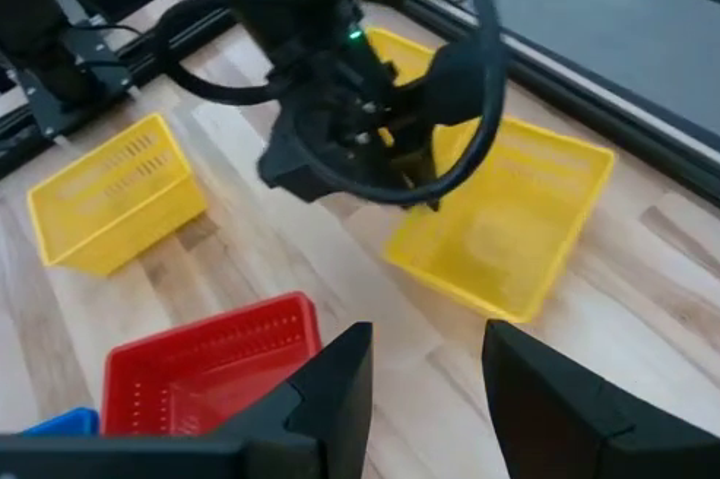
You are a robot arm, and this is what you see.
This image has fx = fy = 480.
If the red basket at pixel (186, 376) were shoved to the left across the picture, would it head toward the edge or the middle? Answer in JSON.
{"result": "the edge"}

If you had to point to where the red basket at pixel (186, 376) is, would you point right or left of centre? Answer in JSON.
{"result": "left"}

